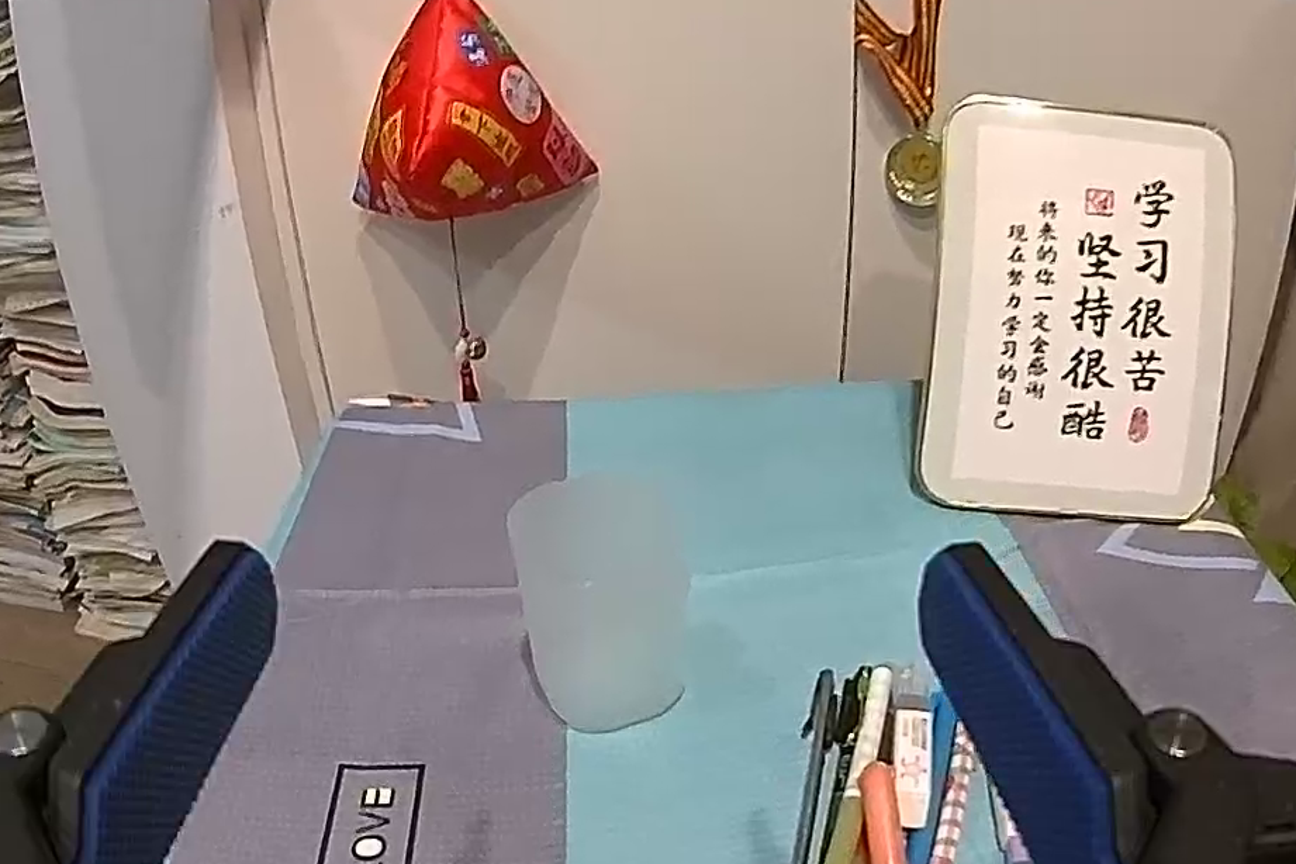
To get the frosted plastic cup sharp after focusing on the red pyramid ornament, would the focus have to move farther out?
no
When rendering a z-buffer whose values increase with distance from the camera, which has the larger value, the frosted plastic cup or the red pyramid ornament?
the red pyramid ornament
